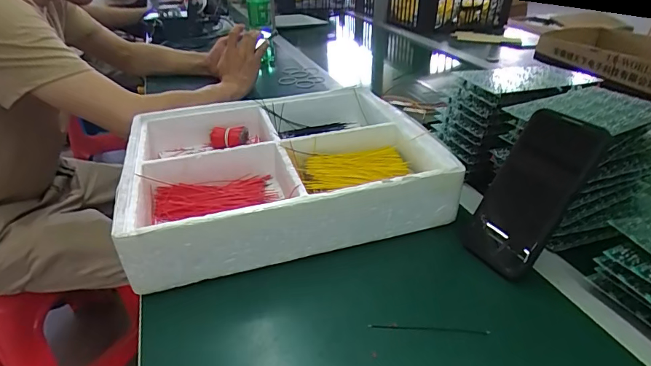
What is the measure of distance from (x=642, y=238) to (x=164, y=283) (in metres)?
0.459

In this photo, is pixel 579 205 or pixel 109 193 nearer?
pixel 579 205

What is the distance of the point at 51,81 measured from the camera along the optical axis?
660 millimetres

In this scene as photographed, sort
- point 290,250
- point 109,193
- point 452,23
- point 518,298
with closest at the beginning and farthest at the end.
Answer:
point 518,298
point 290,250
point 109,193
point 452,23

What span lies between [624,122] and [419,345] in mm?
329

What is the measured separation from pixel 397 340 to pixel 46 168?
0.872 meters

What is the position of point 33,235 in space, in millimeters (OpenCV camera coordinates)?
(-550, 100, 782)

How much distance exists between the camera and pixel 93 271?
79.2 cm

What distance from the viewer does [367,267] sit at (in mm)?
454

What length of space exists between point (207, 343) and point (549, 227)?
0.345 m

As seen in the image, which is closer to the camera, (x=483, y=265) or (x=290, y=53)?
(x=483, y=265)

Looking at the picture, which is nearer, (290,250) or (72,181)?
(290,250)

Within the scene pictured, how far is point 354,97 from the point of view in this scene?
72.3 centimetres

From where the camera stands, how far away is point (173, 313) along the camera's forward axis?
0.414m

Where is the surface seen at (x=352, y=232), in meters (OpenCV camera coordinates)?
(0.030, 0.055, 0.465)

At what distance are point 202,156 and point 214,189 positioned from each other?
0.153 feet

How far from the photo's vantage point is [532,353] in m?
0.352

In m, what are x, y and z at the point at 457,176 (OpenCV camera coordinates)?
(0.150, -0.007, 0.469)

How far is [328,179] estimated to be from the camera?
0.521 meters

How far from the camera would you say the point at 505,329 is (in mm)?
372

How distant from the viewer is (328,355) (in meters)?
0.357

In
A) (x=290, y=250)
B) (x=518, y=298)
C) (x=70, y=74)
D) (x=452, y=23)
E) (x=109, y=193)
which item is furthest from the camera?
(x=452, y=23)

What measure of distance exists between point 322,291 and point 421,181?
0.523 ft
